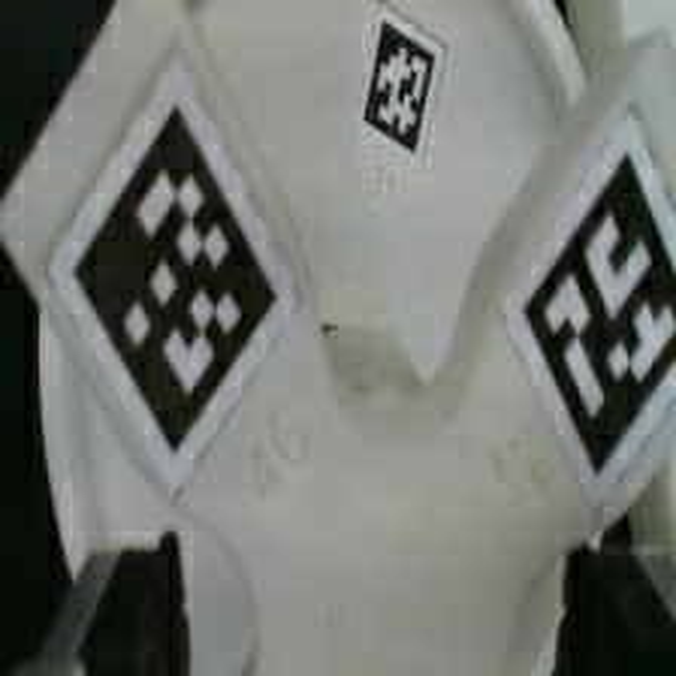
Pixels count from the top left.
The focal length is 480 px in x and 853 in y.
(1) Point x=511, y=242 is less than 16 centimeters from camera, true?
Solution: yes
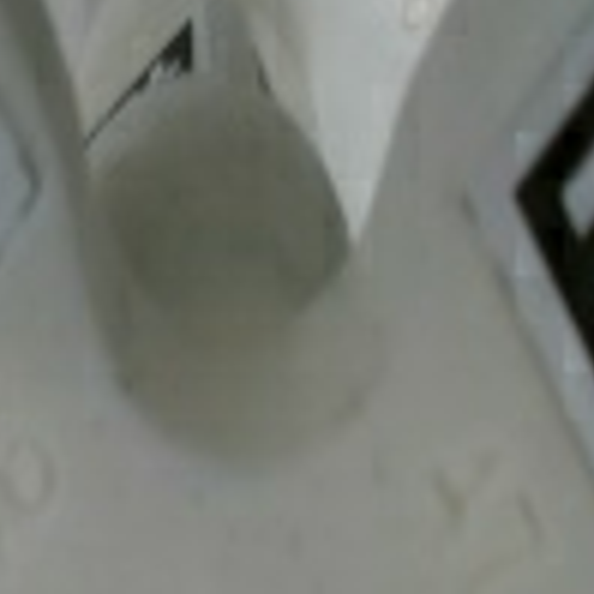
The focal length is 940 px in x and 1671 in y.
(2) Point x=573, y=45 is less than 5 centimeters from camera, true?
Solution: no
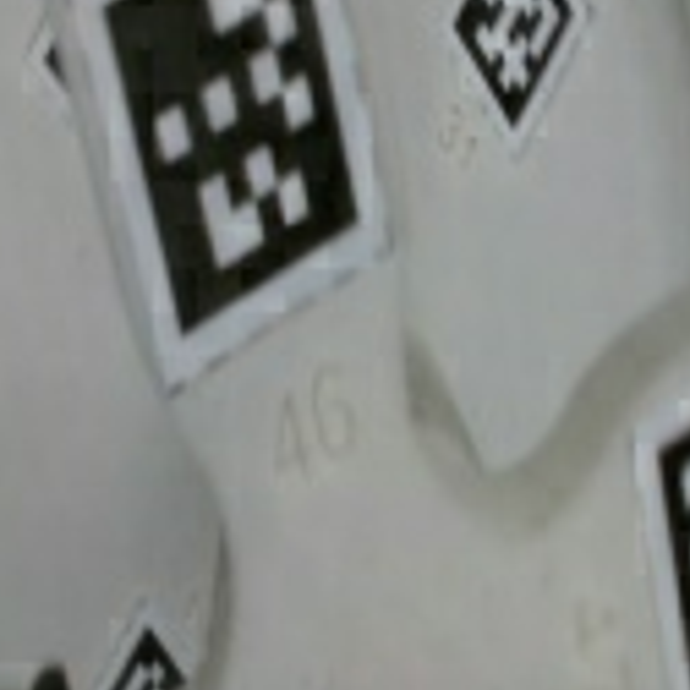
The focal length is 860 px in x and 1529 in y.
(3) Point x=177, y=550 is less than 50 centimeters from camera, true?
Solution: yes
